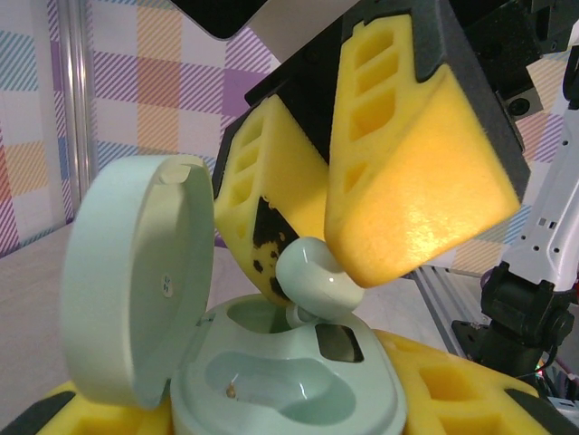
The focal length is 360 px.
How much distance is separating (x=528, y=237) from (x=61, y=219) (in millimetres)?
830

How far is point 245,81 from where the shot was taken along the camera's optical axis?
0.690 meters

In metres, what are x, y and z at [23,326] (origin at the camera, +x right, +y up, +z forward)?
(-0.322, -0.133, 0.434)

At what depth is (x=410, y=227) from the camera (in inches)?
2.40

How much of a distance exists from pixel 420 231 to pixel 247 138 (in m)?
0.064

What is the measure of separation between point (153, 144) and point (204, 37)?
0.780 ft

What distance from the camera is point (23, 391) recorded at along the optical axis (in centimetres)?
35.1

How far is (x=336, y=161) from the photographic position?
0.068 m

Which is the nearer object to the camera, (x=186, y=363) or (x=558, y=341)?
(x=186, y=363)

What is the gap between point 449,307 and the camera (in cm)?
61.1

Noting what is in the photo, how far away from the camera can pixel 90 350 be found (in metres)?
0.044

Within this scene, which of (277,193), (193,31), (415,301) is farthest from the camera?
(193,31)

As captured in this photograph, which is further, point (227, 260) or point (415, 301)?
point (227, 260)

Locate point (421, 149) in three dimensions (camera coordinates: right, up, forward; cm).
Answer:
(2.3, 1.1, 5.8)

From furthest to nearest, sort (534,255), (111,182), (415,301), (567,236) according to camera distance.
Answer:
1. (415,301)
2. (534,255)
3. (567,236)
4. (111,182)

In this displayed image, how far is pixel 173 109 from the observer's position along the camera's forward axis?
2.362ft

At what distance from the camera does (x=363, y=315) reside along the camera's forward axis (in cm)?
55.6

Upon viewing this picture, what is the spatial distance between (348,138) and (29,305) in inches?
21.77

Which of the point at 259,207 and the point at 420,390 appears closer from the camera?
the point at 420,390

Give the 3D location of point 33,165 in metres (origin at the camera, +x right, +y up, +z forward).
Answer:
(-0.464, 0.099, 0.651)

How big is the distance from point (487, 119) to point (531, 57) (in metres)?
0.061

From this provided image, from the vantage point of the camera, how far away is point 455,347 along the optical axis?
1.670 feet

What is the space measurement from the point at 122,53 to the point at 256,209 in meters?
0.758
